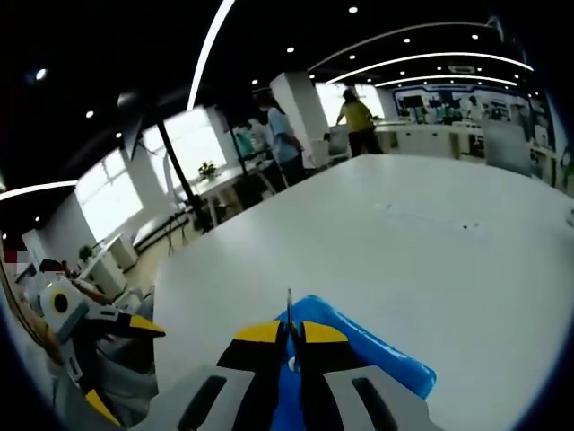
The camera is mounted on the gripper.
nearer to lens (pixel (382, 283) / pixel (394, 316)): pixel (394, 316)
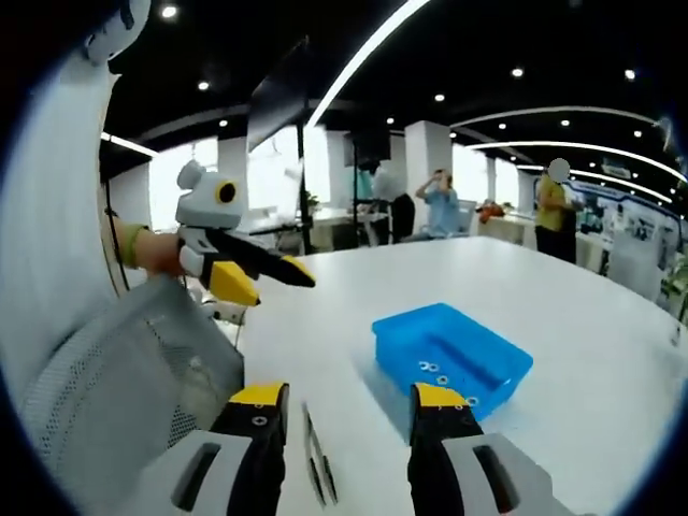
nearer to lens (pixel (235, 105) / pixel (364, 360)): pixel (364, 360)
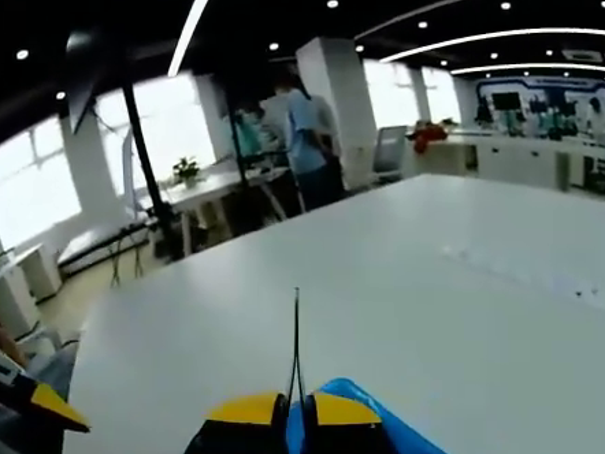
nearer to lens (pixel (69, 204) / pixel (394, 308)): pixel (394, 308)
